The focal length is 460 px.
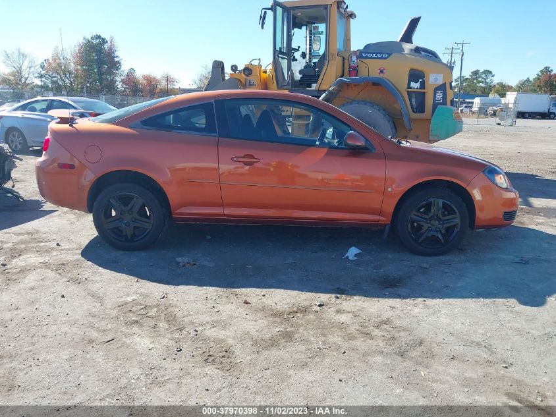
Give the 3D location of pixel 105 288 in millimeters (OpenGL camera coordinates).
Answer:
(-1529, -708, -4101)

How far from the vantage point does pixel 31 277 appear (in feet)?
14.1

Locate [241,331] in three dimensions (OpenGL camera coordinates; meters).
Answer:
(-0.27, -0.90, -3.40)

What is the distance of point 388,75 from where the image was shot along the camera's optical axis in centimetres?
969

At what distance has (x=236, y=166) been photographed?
477 cm

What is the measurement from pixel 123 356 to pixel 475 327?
2558 mm

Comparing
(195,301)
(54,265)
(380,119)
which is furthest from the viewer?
(380,119)

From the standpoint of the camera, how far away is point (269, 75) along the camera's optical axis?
10.5m

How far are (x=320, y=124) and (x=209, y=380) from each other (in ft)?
9.86

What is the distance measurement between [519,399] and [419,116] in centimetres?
795

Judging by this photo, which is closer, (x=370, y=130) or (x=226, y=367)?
(x=226, y=367)

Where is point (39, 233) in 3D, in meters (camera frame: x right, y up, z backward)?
(-2.90, -0.31, -5.63)

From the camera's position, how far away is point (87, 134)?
16.0ft

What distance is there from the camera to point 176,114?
4.92 m

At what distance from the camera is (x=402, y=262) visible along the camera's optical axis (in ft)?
15.8

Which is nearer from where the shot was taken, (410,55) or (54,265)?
(54,265)

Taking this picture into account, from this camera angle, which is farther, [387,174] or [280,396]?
[387,174]

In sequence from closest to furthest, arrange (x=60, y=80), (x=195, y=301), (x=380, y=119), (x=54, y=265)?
1. (x=195, y=301)
2. (x=54, y=265)
3. (x=380, y=119)
4. (x=60, y=80)

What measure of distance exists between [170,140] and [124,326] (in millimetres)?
2080

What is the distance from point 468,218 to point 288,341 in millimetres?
2747

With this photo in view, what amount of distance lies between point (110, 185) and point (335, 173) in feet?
7.88

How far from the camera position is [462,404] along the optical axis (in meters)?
2.63

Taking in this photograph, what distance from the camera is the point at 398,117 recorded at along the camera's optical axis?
9720 mm
